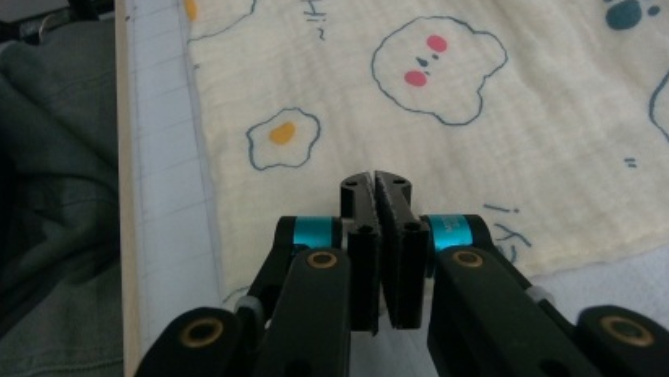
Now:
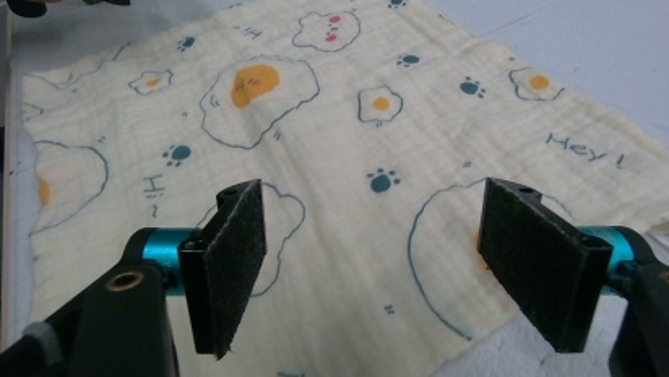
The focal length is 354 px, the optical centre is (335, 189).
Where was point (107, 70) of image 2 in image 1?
out of view
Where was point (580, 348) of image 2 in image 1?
on the gripper
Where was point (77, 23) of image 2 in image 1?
out of view
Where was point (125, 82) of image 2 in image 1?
out of view
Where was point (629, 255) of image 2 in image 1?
on the gripper
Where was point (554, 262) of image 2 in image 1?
on the gripper
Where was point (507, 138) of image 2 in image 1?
out of view
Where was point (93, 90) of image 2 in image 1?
out of view
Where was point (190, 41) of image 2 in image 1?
out of view
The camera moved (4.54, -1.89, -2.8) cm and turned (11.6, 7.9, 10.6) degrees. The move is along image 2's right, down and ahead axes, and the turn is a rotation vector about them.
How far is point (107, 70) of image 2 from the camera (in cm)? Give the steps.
Match in image 1: out of view, so can't triangulate
Estimated depth ≈ 25.9 cm
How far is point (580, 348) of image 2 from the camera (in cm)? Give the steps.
Match in image 1: it moves with the camera, so can't triangulate
Estimated depth ≈ 7.1 cm
